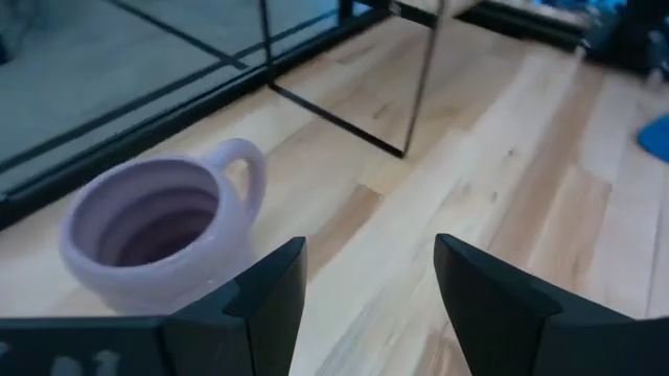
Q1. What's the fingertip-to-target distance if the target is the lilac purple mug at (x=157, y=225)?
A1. approximately 165mm

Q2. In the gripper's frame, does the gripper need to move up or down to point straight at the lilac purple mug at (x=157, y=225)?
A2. down

